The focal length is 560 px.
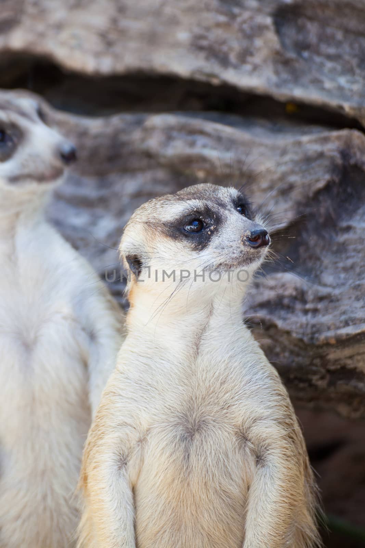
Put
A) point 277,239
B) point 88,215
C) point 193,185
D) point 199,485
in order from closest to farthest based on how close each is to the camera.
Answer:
point 199,485 < point 193,185 < point 277,239 < point 88,215

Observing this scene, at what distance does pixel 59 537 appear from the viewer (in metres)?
3.13

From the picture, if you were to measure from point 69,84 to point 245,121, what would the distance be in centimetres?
193

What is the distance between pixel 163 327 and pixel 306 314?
112 cm

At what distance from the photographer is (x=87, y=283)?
11.4ft

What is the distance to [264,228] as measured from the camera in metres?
2.64

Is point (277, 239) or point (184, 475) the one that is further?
point (277, 239)

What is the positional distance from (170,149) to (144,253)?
1646mm

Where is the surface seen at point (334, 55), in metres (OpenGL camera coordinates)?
(0.99, 1.41, -3.64)

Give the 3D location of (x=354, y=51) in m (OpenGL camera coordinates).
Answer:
(1.10, 1.42, -3.58)

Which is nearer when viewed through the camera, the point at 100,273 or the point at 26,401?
the point at 26,401

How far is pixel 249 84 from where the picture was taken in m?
3.86

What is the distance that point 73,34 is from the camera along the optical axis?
14.7 feet

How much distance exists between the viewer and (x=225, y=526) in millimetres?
2479

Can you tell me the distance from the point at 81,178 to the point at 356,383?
2.84 m

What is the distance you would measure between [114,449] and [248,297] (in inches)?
56.1

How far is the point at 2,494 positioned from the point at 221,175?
2.51 metres

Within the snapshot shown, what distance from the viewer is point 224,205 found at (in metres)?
2.80

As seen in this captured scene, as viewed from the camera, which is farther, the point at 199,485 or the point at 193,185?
the point at 193,185

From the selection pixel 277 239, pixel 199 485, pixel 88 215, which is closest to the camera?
pixel 199 485

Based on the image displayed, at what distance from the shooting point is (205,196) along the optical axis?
280 centimetres

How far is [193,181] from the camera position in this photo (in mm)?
4223

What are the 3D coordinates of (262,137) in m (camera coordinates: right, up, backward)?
(0.56, 0.95, -3.91)
